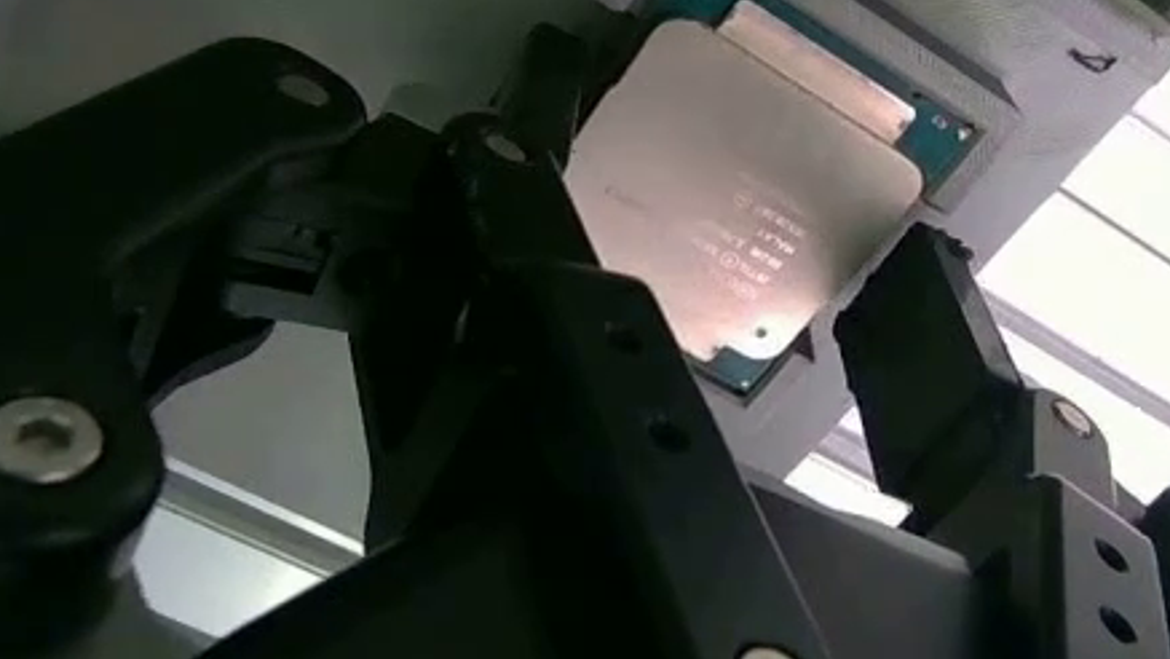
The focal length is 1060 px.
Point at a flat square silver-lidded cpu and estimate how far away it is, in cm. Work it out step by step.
Location: (737, 196)
Edges: (595, 113), (848, 293)
Apparent size = √((848 - 595)² + (293 - 113)²) = 310 px
Real size ≈ 4.4 cm
Depth = focal length · real size / apparent size = 1060 · 4.4 / 310 = 15.0 cm
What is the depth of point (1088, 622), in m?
0.080
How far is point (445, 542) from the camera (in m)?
0.073
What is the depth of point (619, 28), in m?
0.138
